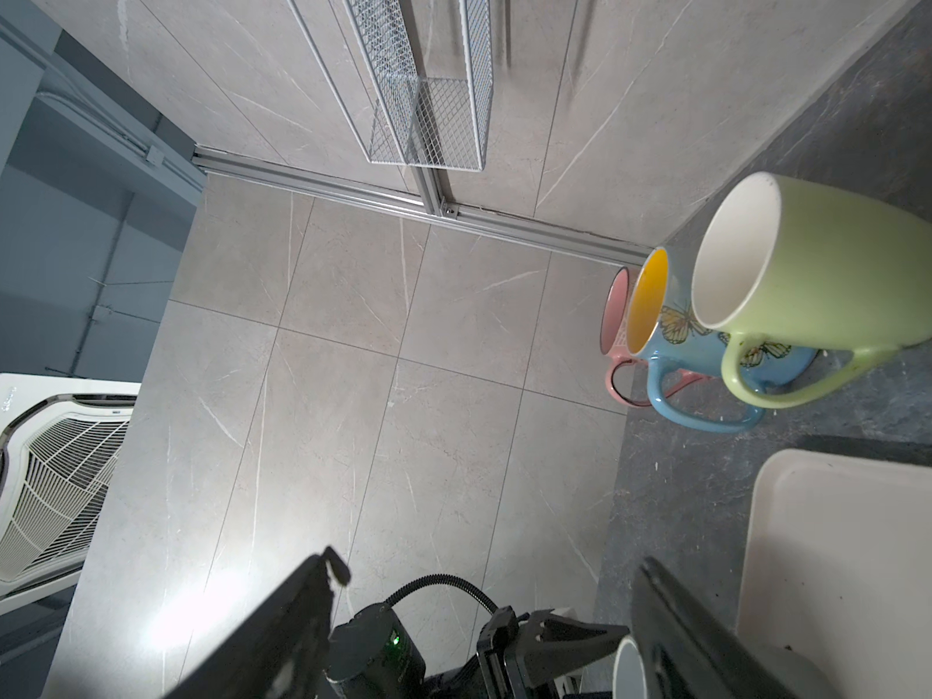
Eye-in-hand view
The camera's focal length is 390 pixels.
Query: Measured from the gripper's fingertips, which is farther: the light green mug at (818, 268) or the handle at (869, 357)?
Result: the handle
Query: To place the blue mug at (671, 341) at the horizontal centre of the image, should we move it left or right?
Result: left
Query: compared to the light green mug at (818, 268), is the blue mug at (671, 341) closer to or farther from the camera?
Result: farther
